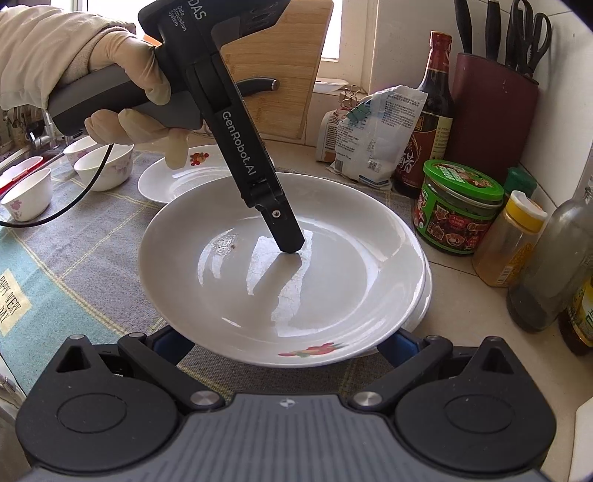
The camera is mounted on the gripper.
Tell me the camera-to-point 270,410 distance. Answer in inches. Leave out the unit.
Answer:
2.1
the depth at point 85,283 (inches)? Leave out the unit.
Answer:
9.0
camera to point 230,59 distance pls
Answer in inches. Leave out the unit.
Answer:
15.2
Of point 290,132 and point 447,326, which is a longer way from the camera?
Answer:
point 290,132
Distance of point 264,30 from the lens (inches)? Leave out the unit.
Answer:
13.7
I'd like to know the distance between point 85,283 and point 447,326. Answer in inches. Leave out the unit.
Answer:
13.8
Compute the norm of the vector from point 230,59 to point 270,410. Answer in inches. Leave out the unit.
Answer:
20.0
